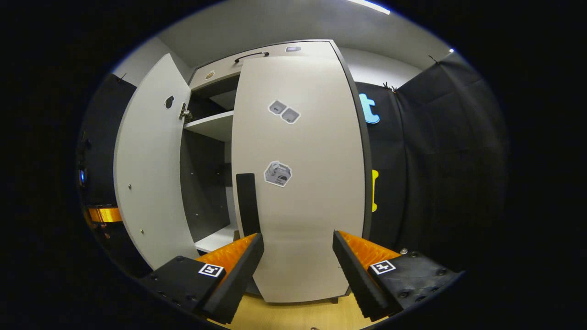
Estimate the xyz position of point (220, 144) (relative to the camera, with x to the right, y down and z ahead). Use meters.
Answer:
(-0.344, -0.127, 0.608)

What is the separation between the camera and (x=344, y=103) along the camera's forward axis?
0.860 ft

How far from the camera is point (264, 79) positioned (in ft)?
0.859

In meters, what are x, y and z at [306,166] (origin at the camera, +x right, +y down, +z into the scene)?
(0.020, -0.004, 0.254)

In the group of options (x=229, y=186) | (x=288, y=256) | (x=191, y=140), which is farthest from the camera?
(x=229, y=186)

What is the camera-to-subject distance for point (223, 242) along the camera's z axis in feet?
1.329

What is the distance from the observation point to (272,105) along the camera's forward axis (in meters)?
0.258

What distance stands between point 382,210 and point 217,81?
1.188 meters

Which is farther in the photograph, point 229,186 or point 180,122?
point 229,186

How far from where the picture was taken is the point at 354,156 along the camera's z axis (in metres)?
0.258

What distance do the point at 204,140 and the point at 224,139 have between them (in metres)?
0.114

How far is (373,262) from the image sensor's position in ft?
0.232

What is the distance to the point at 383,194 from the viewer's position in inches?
33.39

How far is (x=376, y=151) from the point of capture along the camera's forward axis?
34.12 inches

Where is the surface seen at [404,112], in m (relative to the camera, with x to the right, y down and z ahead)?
(0.910, -0.531, 0.878)

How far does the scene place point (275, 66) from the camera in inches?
10.47

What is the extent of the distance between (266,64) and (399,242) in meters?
1.441

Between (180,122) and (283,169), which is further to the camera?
(180,122)

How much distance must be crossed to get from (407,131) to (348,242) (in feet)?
3.887

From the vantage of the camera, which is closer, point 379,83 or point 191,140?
point 191,140

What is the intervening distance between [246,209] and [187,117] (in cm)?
42.3

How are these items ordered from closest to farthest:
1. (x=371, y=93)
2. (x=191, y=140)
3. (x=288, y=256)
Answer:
(x=288, y=256) → (x=191, y=140) → (x=371, y=93)

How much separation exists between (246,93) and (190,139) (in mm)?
302
